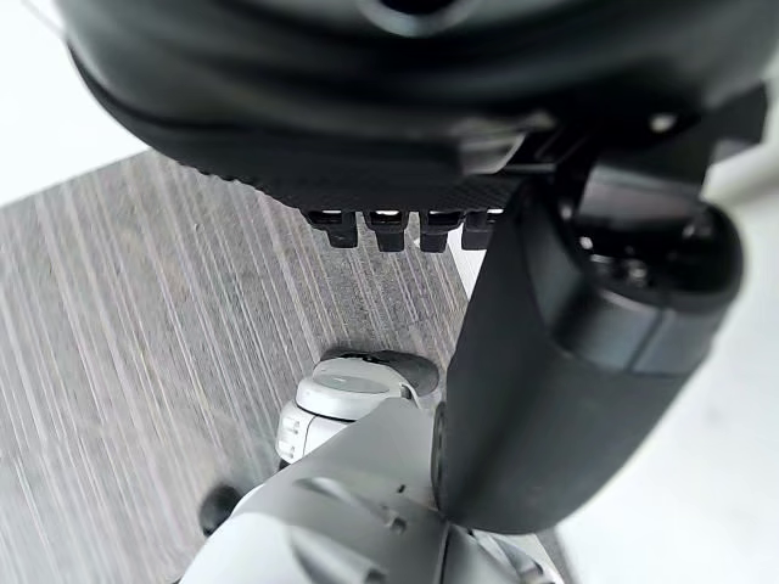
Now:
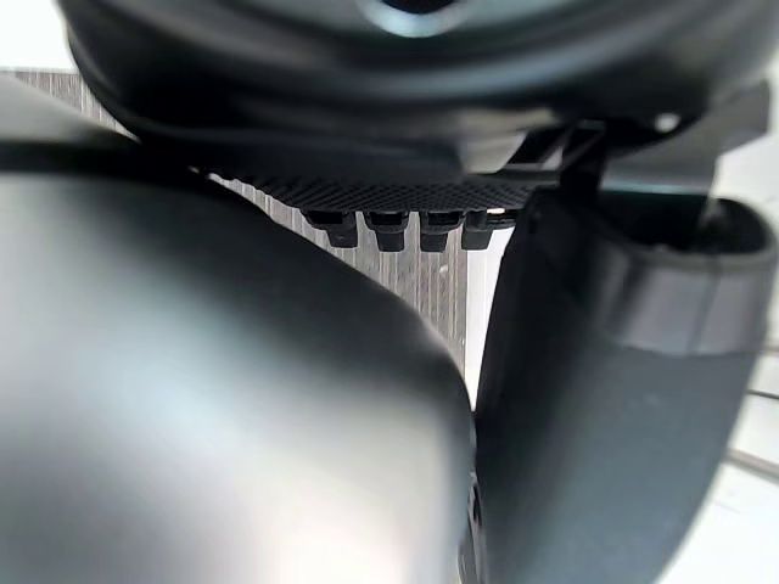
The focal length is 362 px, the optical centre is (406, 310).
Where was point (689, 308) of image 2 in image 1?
moved
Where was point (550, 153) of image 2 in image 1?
on the gripper
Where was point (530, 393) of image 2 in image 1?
on the gripper
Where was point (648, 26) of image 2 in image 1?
moved
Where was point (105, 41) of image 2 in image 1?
on the gripper
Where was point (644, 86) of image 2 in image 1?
on the gripper
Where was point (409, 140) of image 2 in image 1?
on the gripper
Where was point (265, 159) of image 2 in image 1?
on the gripper
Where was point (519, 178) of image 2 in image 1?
on the gripper
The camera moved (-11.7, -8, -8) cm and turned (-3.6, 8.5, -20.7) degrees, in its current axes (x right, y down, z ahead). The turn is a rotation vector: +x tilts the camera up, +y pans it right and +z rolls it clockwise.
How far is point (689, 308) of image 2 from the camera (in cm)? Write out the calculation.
Same point in image 1: it moved, so can't triangulate
Estimated depth ≈ 4.3 cm
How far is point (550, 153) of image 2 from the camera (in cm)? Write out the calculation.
Same point in image 1: it moves with the camera, so can't triangulate
Estimated depth ≈ 5.5 cm
